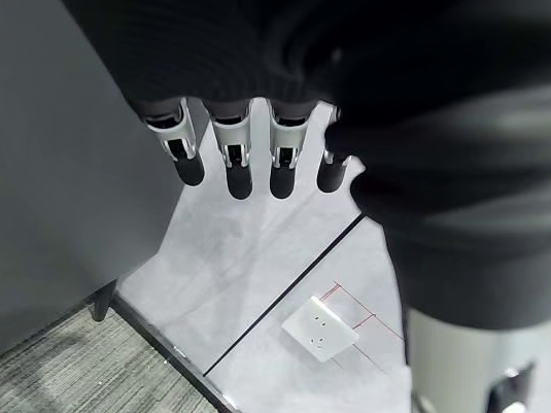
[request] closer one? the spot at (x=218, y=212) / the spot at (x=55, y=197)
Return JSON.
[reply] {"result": "spot at (x=55, y=197)"}
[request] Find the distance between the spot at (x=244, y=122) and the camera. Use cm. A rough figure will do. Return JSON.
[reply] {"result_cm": 14}
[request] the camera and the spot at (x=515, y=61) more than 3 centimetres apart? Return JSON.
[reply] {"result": true}
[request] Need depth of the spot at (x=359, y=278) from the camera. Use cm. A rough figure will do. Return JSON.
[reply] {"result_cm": 38}
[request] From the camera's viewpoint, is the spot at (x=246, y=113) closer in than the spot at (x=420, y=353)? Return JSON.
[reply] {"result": false}
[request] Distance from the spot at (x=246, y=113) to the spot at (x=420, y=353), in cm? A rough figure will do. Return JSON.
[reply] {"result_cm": 10}
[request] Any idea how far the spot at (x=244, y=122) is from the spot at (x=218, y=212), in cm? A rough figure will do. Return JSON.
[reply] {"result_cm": 32}
